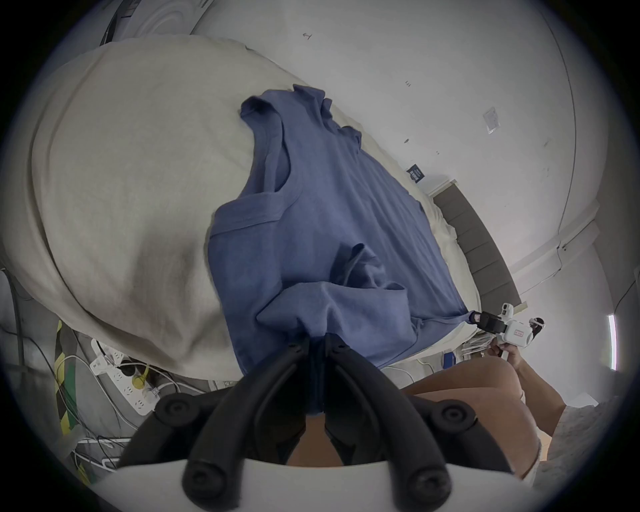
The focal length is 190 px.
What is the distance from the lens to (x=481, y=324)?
38.2cm

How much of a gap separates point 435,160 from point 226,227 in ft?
5.540

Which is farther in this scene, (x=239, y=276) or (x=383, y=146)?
(x=383, y=146)

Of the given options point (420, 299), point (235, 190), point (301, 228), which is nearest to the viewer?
point (235, 190)

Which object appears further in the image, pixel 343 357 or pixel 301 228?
pixel 301 228

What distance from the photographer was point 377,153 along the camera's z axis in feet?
2.198

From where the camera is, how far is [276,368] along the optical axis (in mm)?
71

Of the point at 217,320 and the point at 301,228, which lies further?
the point at 301,228

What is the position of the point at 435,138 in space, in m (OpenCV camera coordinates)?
(0.864, -0.892, 1.069)

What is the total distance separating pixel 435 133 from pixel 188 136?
1.563 m

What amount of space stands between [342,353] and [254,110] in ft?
0.866

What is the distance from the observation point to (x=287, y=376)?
0.069 m

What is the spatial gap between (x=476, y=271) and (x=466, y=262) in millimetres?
96

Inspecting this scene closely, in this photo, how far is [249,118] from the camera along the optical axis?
7.03 inches

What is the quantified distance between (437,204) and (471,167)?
553 mm

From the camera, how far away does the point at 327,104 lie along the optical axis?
352mm

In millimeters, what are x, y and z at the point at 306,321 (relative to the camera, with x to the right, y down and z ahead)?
(-8, 37, 104)

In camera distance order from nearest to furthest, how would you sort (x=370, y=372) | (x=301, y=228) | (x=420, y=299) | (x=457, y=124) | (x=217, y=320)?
(x=370, y=372), (x=217, y=320), (x=301, y=228), (x=420, y=299), (x=457, y=124)

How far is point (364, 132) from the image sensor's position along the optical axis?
0.879 m

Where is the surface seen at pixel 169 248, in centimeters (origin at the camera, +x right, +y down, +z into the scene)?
(-8.9, -0.5, 8.9)

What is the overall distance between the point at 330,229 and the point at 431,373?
163.4 centimetres

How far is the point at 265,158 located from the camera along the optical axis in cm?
15.1

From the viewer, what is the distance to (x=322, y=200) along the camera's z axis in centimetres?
19.3
